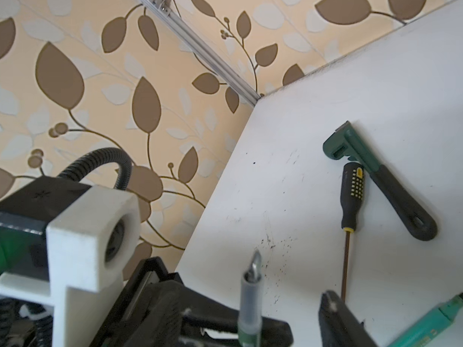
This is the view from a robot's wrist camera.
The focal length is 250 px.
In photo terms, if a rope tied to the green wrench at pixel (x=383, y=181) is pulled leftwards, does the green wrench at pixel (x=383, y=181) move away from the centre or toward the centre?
Toward the centre.
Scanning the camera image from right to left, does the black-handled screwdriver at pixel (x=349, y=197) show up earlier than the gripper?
Yes.
